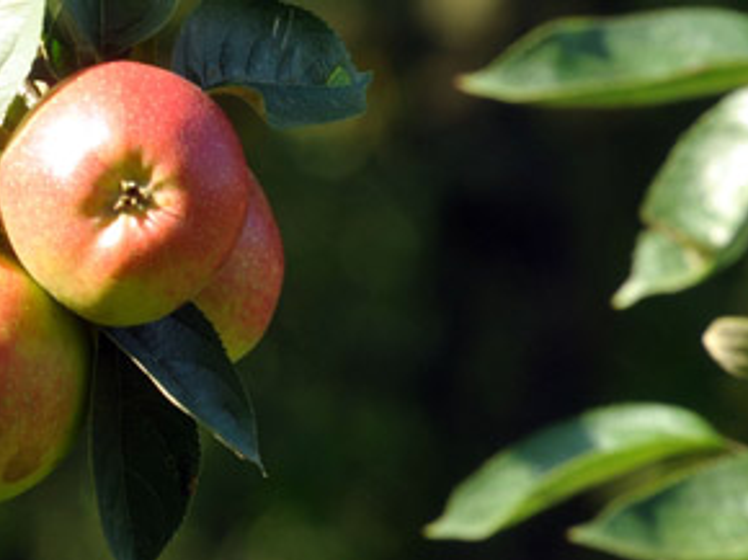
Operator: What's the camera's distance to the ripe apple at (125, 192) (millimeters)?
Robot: about 714 millimetres
